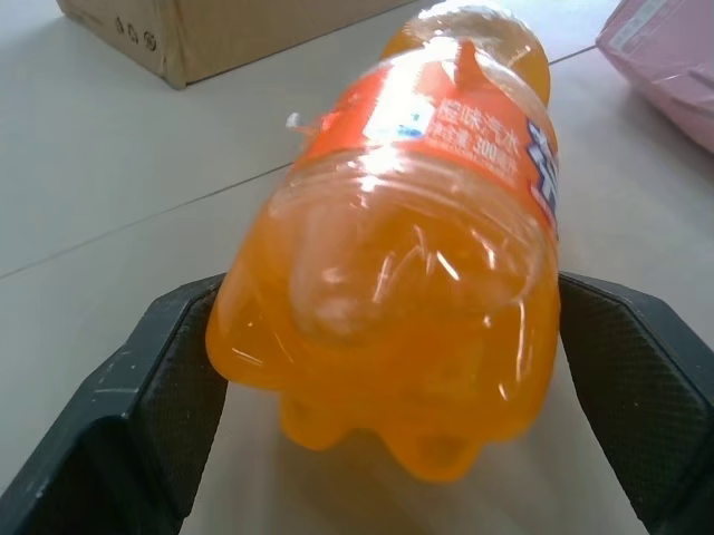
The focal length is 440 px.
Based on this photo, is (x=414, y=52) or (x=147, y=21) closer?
(x=414, y=52)

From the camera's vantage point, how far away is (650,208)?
0.154m

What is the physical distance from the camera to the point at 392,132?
0.270ft

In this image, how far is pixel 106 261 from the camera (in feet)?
0.449

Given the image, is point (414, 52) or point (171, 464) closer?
point (171, 464)

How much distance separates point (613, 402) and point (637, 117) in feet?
0.534

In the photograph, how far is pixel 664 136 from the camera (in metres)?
0.177

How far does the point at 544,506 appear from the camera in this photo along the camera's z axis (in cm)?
8.4

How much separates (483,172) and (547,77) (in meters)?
0.077

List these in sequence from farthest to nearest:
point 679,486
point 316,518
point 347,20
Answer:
point 347,20 > point 316,518 > point 679,486

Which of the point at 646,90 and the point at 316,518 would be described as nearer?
the point at 316,518

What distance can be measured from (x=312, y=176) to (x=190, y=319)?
0.104 ft

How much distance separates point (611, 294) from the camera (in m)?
0.076

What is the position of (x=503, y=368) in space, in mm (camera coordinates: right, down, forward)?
(21, 14, 63)

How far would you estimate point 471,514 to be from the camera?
8.5 centimetres

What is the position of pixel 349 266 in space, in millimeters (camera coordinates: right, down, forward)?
(-1, 0, 62)

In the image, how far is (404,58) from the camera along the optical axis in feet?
0.359

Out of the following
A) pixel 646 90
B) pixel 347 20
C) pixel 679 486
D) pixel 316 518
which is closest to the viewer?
pixel 679 486

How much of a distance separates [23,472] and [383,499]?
0.201ft

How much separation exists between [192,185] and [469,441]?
0.423ft

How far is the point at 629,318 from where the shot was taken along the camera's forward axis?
70 millimetres

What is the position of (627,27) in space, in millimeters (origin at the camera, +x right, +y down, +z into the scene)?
(107, -96, 172)

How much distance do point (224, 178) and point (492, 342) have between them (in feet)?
0.409
